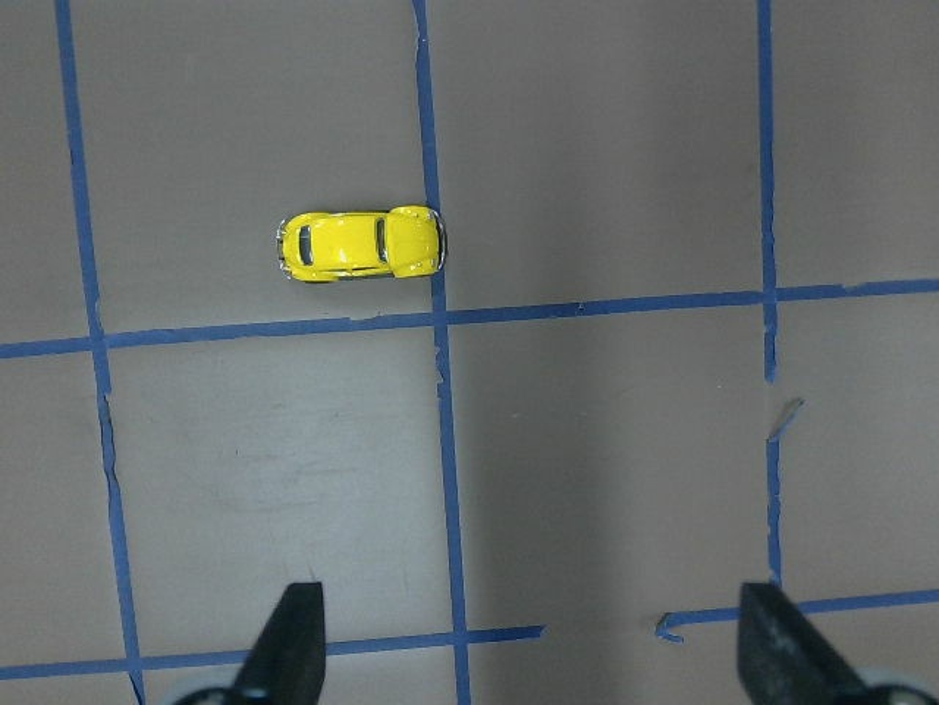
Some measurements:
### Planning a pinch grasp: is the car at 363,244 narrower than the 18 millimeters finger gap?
No

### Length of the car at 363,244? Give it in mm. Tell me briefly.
Around 111 millimeters, longest side.

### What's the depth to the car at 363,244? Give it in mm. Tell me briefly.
Its depth is about 443 millimeters.

